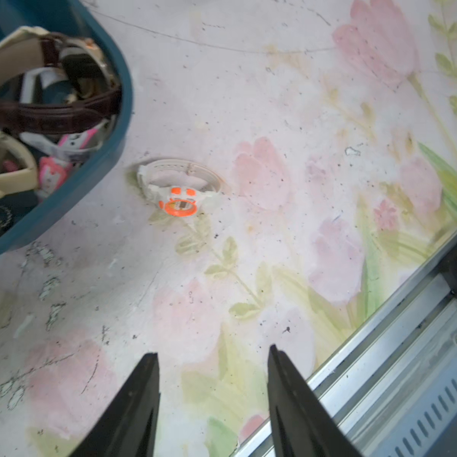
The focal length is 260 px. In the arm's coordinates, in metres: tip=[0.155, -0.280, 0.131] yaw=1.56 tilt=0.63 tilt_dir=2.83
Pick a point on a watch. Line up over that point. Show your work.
Watch: pixel (176, 190)
Where the gripper would land: (182, 307)
Gap right in the image ≈ -0.010 m
Gap up in the image ≈ 0.084 m
Image right, in the arm's axes = (cos(yaw), sin(yaw)) = (cos(1.56), sin(1.56)) = (0.011, 1.000)
Image up, in the arm's axes = (-sin(yaw), cos(yaw)) = (-1.000, 0.011)
Move = gap right × image right + gap up × image up = -0.010 × (0.011, 1.000) + 0.084 × (-1.000, 0.011) = (-0.084, -0.009) m
Goal = tip + move = (0.155, -0.280) + (-0.084, -0.009) = (0.071, -0.289) m
Distance to move = √((-0.084)² + (-0.009)²) = 0.084 m
Lined up before the move (within 0.02 m)? 0.084 ≥ 0.02, so no
